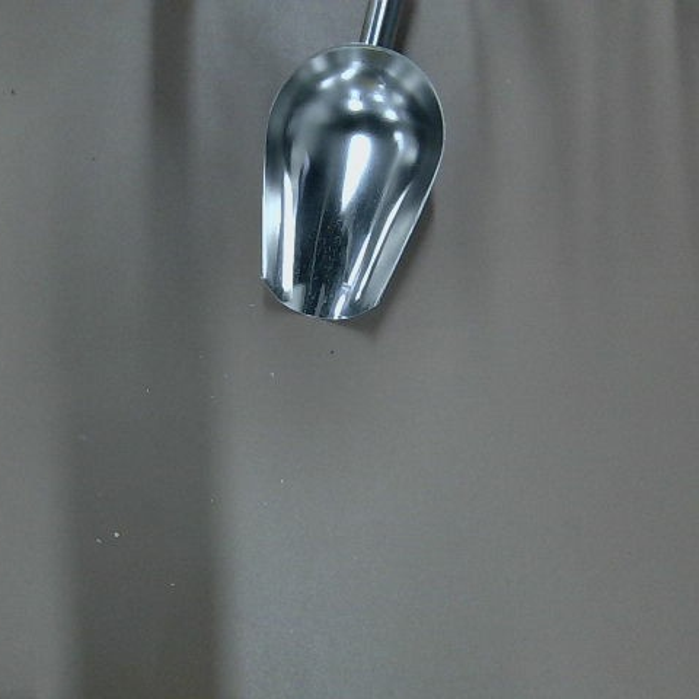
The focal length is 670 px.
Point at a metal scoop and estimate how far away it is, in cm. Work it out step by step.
Location: (354, 149)
Edges: (267, 152), (437, 165)
Span in pixels = sqrt((437 - 267)**2 + (165 - 152)**2) = 170 px
Actual span ~ 9.4 cm
Distance from the camera = focal length * actual span / span in pixels = 670 * 9.4 / 170 = 37.0 cm
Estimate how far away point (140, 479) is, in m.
0.399
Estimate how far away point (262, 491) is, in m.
0.397
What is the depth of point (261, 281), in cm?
40.3
